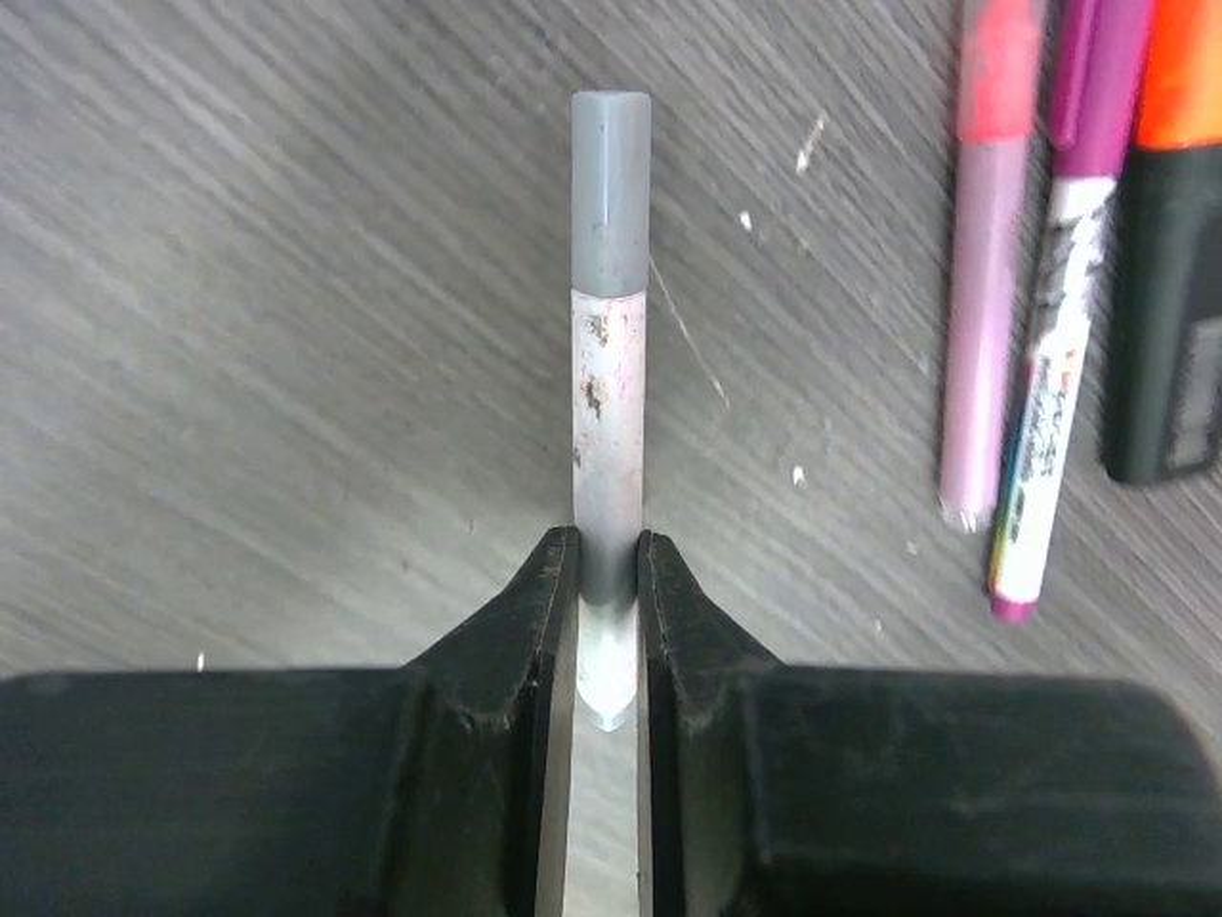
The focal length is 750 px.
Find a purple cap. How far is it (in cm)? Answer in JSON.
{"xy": [1104, 33], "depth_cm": 12.6}
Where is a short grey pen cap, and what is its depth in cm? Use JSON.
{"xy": [608, 119], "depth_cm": 10.9}
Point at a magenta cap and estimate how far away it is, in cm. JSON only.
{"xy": [1016, 612], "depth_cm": 17.5}
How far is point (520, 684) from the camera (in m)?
0.074
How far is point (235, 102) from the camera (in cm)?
12.3
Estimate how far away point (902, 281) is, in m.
0.150
